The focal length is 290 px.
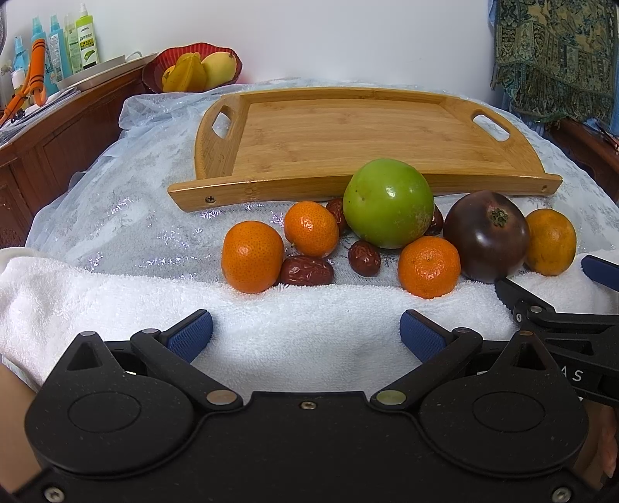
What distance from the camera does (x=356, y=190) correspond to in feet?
0.569

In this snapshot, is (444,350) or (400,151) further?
(400,151)

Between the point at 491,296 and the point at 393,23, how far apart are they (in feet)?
2.381

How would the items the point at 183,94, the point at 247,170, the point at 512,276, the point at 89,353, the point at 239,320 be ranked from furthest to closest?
the point at 183,94 > the point at 247,170 > the point at 512,276 > the point at 239,320 > the point at 89,353

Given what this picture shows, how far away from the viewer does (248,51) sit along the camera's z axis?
604 millimetres

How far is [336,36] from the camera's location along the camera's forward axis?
1.925 feet

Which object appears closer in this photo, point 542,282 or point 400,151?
point 542,282

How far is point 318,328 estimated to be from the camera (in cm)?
14.3

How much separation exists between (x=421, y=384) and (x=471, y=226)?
0.132 meters

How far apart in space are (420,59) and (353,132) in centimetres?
55.5

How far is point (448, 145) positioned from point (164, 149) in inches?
13.23

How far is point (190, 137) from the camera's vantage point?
0.320 metres

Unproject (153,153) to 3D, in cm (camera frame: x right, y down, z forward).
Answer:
(-19.3, -11.3, 31.1)

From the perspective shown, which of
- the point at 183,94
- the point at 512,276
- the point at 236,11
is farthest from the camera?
the point at 236,11

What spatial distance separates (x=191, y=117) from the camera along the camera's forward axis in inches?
14.98

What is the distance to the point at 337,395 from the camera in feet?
0.205

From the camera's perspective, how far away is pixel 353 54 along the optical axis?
62.2 centimetres

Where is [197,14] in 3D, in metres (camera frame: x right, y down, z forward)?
(-0.278, -0.575, 0.514)

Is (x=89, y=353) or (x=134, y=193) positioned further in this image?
(x=134, y=193)

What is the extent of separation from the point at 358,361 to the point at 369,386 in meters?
0.014

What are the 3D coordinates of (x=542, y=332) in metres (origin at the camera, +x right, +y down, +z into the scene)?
(0.119, 0.045, 0.106)

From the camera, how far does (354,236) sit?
7.77 inches

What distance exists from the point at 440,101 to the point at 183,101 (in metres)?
0.426
